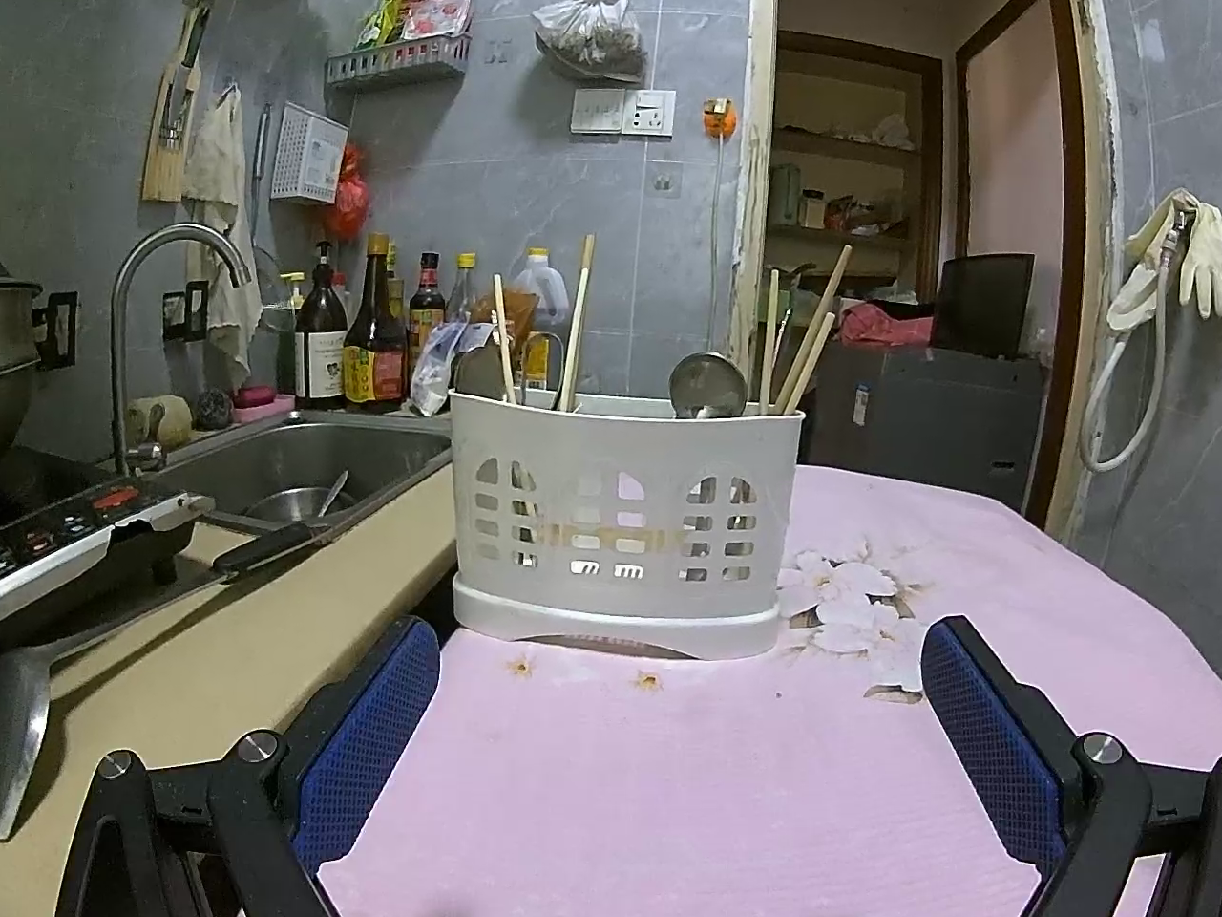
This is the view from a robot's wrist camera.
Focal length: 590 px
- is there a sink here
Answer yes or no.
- Yes
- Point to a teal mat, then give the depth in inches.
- I can't find the teal mat in this picture.
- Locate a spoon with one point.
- (707,385)
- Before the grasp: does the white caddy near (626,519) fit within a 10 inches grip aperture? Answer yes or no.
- Yes
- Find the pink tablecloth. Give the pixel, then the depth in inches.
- (720,815), 7.4 inches
